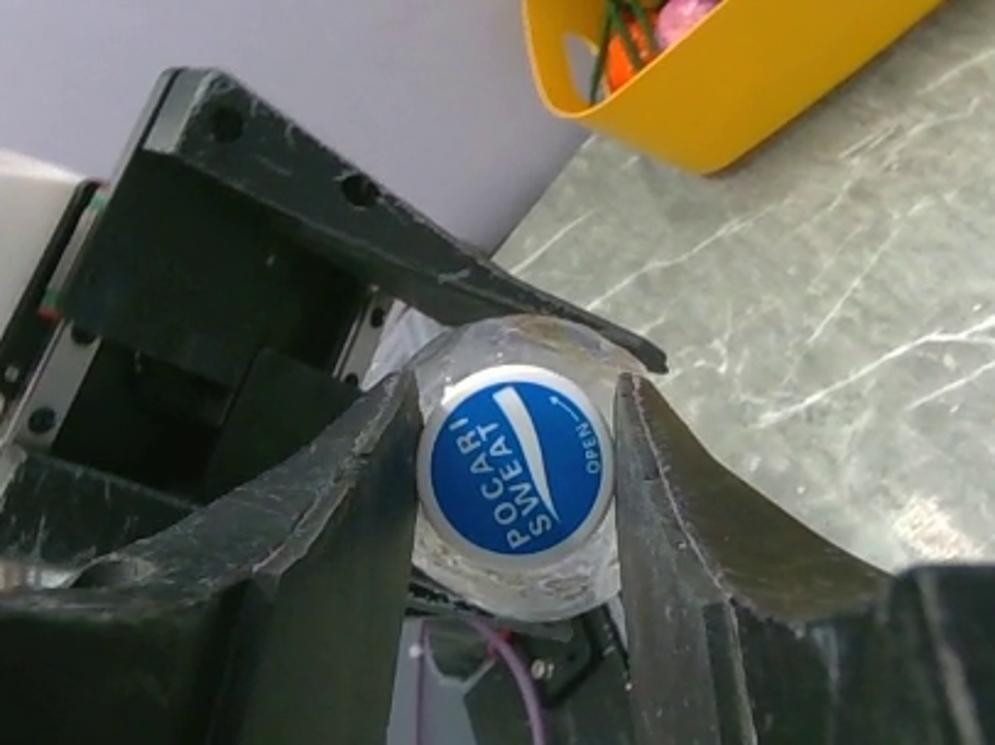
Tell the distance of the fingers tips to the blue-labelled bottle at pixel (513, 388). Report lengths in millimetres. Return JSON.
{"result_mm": 10}
